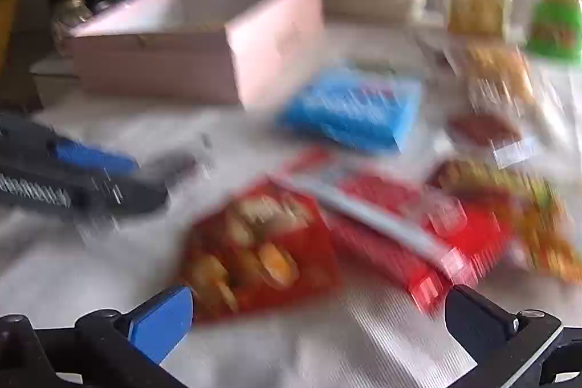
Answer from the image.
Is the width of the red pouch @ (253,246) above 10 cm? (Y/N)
N
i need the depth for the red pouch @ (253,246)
19.4 cm
